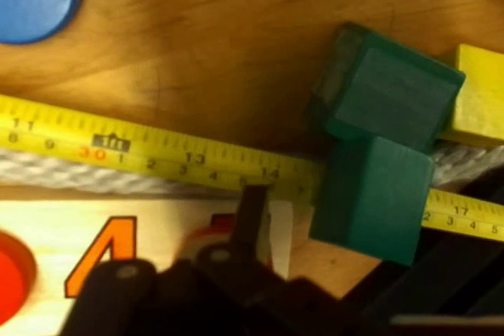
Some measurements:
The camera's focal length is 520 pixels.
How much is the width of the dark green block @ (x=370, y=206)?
I'd estimate 3.4 cm.
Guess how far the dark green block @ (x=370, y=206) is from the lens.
Approximately 15.8 cm.
